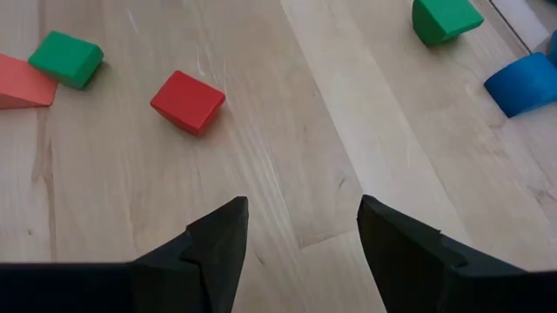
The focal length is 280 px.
Identify the direction, left or right, in which the blue block near (520, 87) must move to be horizontally centred in the picture.
A: right B: left
B
The blue block near (520, 87): which way does the green cube near (66, 56) have to move to get there, right or left?
A: left B: right
B
Which vertical direction in the frame moves the gripper away from the red cube near (186, 101)?
A: down B: up
A
Which lateral direction should the end effector move to get clear of the red cube near (186, 101)?
A: right B: left
A
